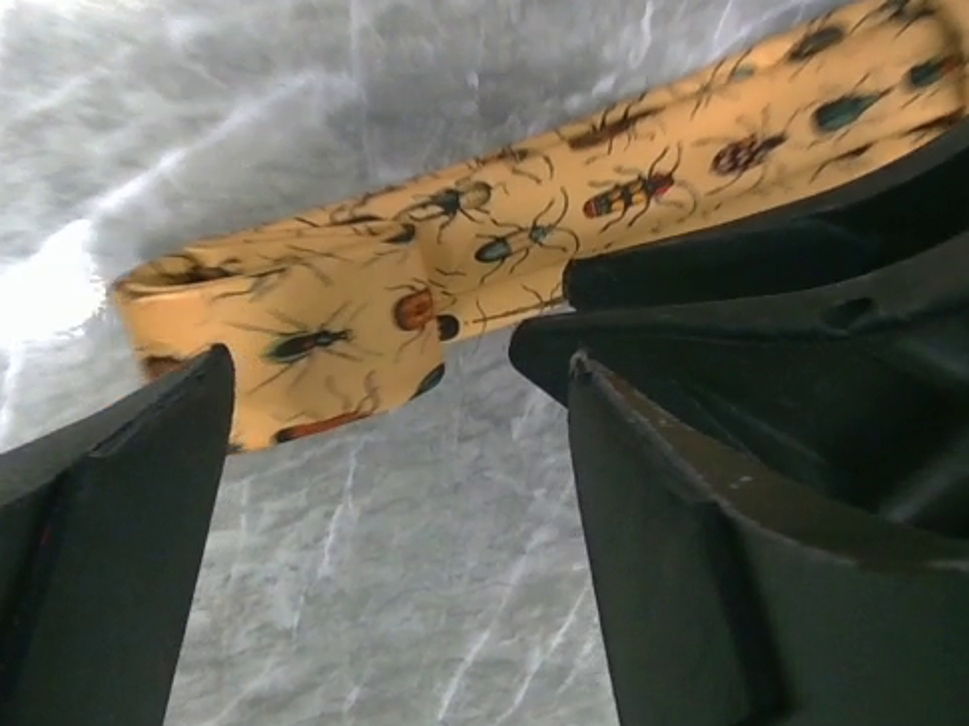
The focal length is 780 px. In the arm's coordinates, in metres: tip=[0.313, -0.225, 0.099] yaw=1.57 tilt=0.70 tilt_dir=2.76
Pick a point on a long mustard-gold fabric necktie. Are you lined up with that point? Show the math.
Long mustard-gold fabric necktie: pixel (337, 304)
Spot straight below the gripper: (355, 313)
Offset right in the image: about -0.004 m
Offset up in the image: about 0.002 m
Image right, in the arm's axes = (cos(yaw), sin(yaw)) = (cos(1.57), sin(1.57)) = (0.001, 1.000)
Image up, in the arm's axes = (-sin(yaw), cos(yaw)) = (-1.000, 0.001)
Move = offset right * image right + offset up * image up = -0.004 * (0.001, 1.000) + 0.002 * (-1.000, 0.001) = (-0.002, -0.004) m
Target = tip + move = (0.313, -0.225) + (-0.002, -0.004) = (0.311, -0.229) m
Length of the move = sqrt((-0.002)^2 + (-0.004)^2) = 0.004 m
Lined up (within 0.02 m)? 0.004 < 0.02, so yes
